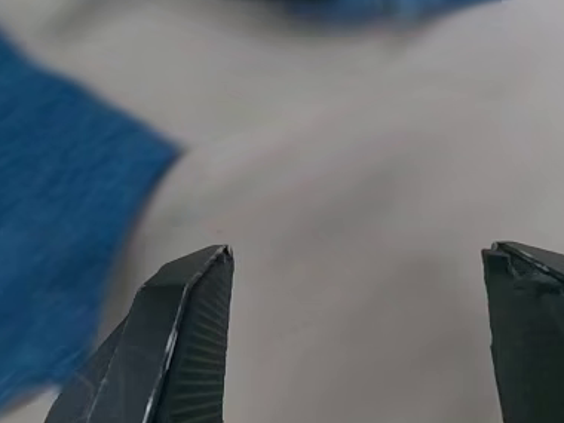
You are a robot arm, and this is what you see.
Prompt: Tell me how far into the scene the spot at 69,149 sits, measured from the camera.
a. 40.8 cm b. 16.7 cm c. 26.1 cm d. 63.7 cm
Response: b

Prompt: How far is the spot at 477,12 from the spot at 132,92?
a. 12.0 cm b. 24.8 cm
Response: a

Prompt: Depth reading at the spot at 263,166?
a. 10.5 cm b. 17.0 cm c. 4.0 cm d. 6.4 cm
Response: b

Prompt: Work out which of the spot at 31,186 and the spot at 361,67 is closer to the camera.
a. the spot at 361,67 b. the spot at 31,186
Response: b

Prompt: Depth reading at the spot at 104,116?
a. 27.6 cm b. 10.8 cm c. 44.3 cm d. 17.2 cm
Response: d

Prompt: If you measured straight from the spot at 104,116 to the spot at 263,166 with a ruler, what would you get?
a. 9.5 cm b. 4.9 cm
Response: b

Prompt: Along the viewing direction, how far away is the spot at 132,92?
a. 28.3 cm b. 18.1 cm
Response: b

Prompt: Checking: how far is the spot at 477,12 from my camera right now?
a. 13.1 cm b. 20.0 cm
Response: b

